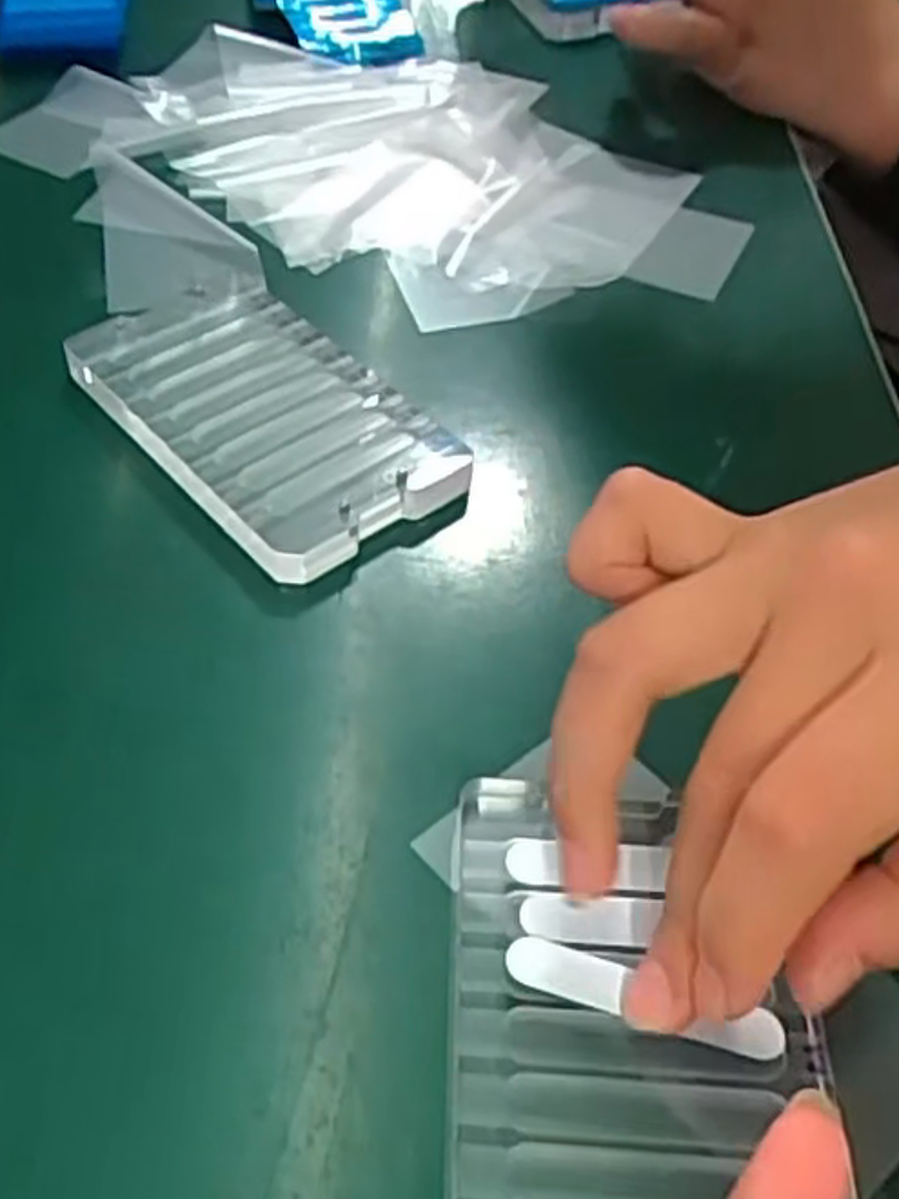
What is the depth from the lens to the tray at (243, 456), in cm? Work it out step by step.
Opposite edges: (108, 316), (352, 560)
True size across the view ~ 10.4 cm
Apparent size = sqrt((352 - 108)**2 + (560 - 316)**2) = 345 px
Focal length ~ 1110 px
Depth = focal length * true size / apparent size = 1110 * 10.4 / 345 = 33.5 cm
